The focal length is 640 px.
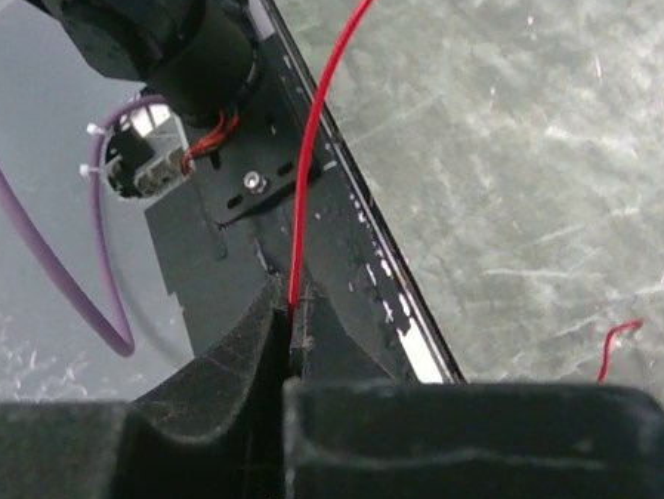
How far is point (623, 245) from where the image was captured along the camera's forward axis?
0.279m

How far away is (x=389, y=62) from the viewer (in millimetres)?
366

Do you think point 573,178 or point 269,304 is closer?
point 269,304

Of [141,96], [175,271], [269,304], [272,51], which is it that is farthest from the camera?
[141,96]

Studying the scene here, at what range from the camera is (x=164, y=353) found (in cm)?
36.1

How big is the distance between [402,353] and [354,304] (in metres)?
0.036

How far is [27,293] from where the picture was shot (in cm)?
42.7

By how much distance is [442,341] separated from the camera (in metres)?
0.301

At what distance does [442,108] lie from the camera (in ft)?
1.118

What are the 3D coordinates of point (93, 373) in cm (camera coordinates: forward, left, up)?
(37.8, 14.0, -7.3)

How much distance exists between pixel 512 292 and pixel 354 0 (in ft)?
0.701

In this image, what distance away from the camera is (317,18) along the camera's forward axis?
403 mm

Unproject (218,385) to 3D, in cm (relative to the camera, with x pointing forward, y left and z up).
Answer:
(8.8, 1.6, -1.8)

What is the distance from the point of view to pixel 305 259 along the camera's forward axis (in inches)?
13.50

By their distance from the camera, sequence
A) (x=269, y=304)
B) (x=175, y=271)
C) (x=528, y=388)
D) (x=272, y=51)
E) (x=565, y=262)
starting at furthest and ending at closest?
(x=272, y=51) → (x=175, y=271) → (x=565, y=262) → (x=269, y=304) → (x=528, y=388)

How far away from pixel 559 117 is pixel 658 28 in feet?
0.205

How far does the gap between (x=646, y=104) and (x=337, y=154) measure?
0.516 ft

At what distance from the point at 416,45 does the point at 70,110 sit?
0.883 feet

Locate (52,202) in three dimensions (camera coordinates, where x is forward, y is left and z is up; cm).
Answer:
(44.7, 19.7, 3.4)

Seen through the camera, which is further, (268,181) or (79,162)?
(79,162)

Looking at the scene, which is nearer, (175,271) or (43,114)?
(175,271)

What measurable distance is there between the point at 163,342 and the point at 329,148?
14.4cm

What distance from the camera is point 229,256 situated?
1.184ft
